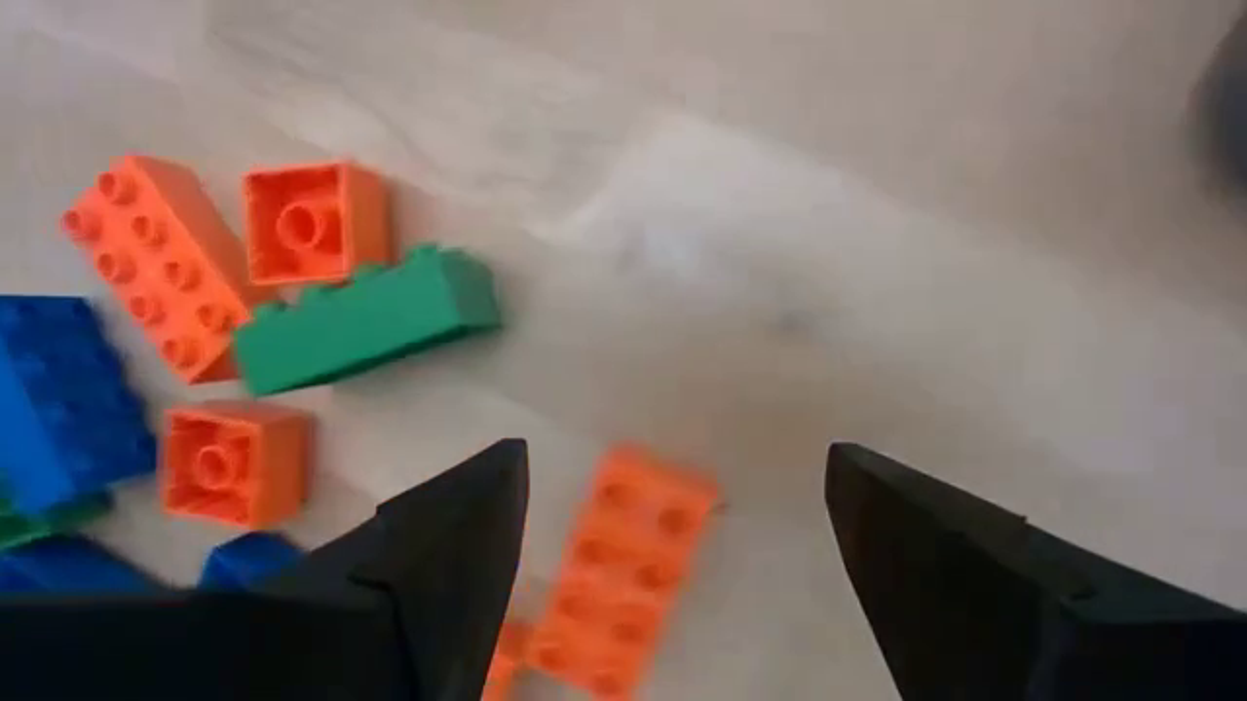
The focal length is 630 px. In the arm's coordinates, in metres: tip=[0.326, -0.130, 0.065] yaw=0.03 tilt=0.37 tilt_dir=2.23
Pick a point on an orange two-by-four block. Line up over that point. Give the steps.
Orange two-by-four block: at (651, 499)
Spot straight below the gripper: (721, 404)
Error right in the image ≈ -0.017 m
Error up in the image ≈ -0.023 m
Image right, in the arm's axes = (cos(yaw), sin(yaw)) = (cos(0.03), sin(0.03)) = (1.000, 0.030)
Image up, in the arm's axes = (-sin(yaw), cos(yaw)) = (-0.030, 1.000)
Move = error right · image right + error up · image up = -0.017 · (1.000, 0.030) + (-0.023) · (-0.030, 1.000) = (-0.016, -0.024) m
Target = tip + move = (0.326, -0.130) + (-0.016, -0.024) = (0.310, -0.154) m
Distance to move = √((-0.016)² + (-0.024)²) = 0.029 m
Already lined up (within 0.02 m)? 0.029 ≥ 0.02, so no
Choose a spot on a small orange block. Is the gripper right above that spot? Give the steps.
Small orange block: at (236, 450)
Spot straight below the gripper: (721, 404)
Error right in the image ≈ -0.136 m
Error up in the image ≈ -0.014 m
Image right, in the arm's axes = (cos(yaw), sin(yaw)) = (cos(0.03), sin(0.03)) = (1.000, 0.030)
Image up, in the arm's axes = (-sin(yaw), cos(yaw)) = (-0.030, 1.000)
Move = error right · image right + error up · image up = -0.136 · (1.000, 0.030) + (-0.014) · (-0.030, 1.000) = (-0.136, -0.018) m
Target = tip + move = (0.326, -0.130) + (-0.136, -0.018) = (0.190, -0.148) m
Distance to move = √((-0.136)² + (-0.018)²) = 0.137 m
Lined up (within 0.02 m)? 0.137 ≥ 0.02, so no
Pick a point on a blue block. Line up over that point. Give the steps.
Blue block: at (75, 437)
Spot straight below the gripper: (721, 404)
Error right in the image ≈ -0.188 m
Error up in the image ≈ -0.010 m
Image right, in the arm's axes = (cos(yaw), sin(yaw)) = (cos(0.03), sin(0.03)) = (1.000, 0.030)
Image up, in the arm's axes = (-sin(yaw), cos(yaw)) = (-0.030, 1.000)
Move = error right · image right + error up · image up = -0.188 · (1.000, 0.030) + (-0.010) · (-0.030, 1.000) = (-0.188, -0.016) m
Target = tip + move = (0.326, -0.130) + (-0.188, -0.016) = (0.138, -0.146) m
Distance to move = √((-0.188)² + (-0.016)²) = 0.189 m
Already lined up (within 0.02 m)? 0.189 ≥ 0.02, so no
